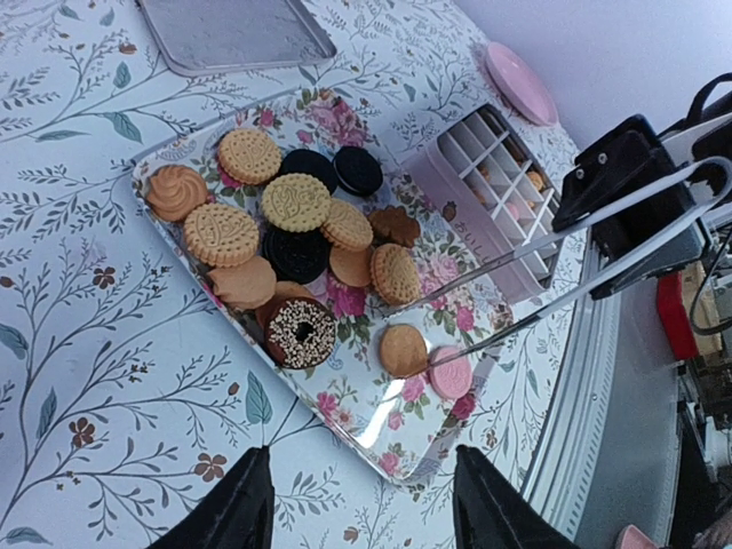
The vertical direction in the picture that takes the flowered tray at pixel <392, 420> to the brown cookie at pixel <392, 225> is up.
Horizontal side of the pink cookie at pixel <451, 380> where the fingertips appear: left
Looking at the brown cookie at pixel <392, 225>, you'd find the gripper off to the left in this shot.
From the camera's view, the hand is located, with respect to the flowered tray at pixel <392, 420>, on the left.
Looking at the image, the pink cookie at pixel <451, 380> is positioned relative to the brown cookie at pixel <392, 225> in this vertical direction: down.
